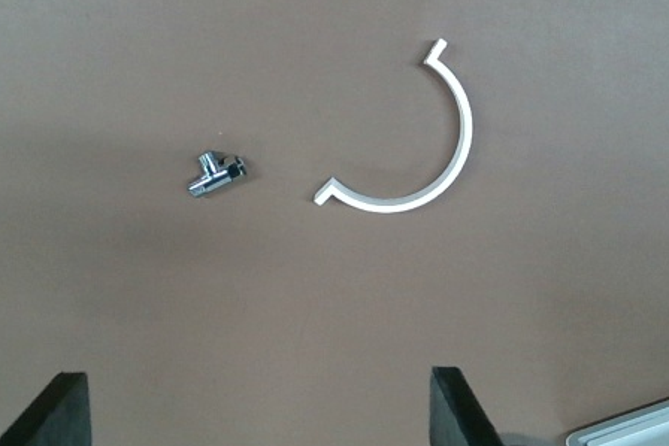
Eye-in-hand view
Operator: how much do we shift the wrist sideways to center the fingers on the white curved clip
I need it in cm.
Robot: right 4.5
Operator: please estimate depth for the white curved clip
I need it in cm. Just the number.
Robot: 56.8
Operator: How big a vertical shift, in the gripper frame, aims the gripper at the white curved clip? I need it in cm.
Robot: up 0.3
